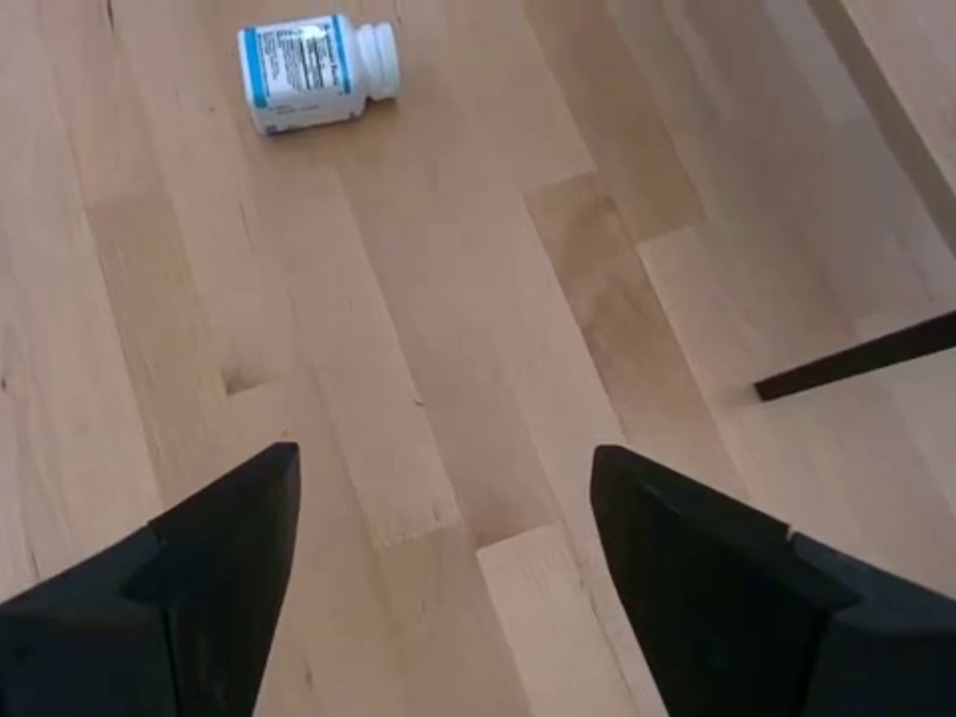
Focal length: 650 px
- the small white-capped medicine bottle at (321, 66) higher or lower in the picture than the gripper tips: higher
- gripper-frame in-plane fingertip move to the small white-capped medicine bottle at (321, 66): left: 47 mm / up: 79 mm
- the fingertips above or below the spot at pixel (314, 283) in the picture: below
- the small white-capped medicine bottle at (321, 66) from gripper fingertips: 292 mm
